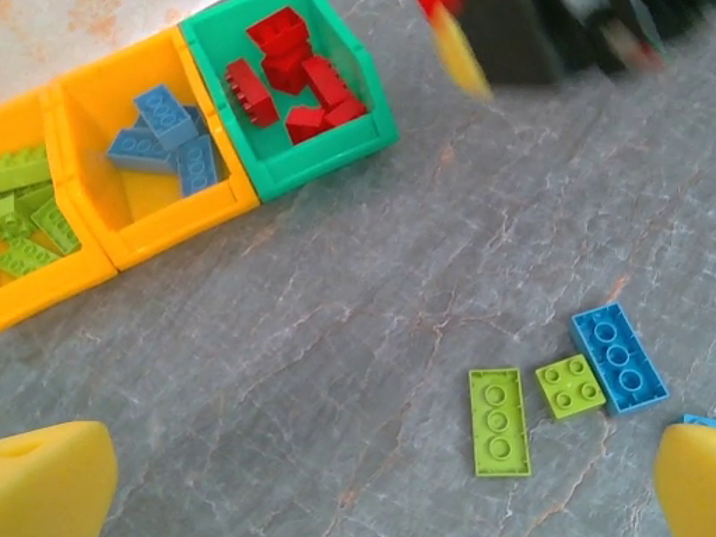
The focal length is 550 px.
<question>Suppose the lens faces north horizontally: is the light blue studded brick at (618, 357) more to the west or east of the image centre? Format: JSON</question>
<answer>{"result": "east"}</answer>
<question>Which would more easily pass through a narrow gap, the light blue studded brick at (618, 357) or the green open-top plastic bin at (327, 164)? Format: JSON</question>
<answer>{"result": "the light blue studded brick"}</answer>
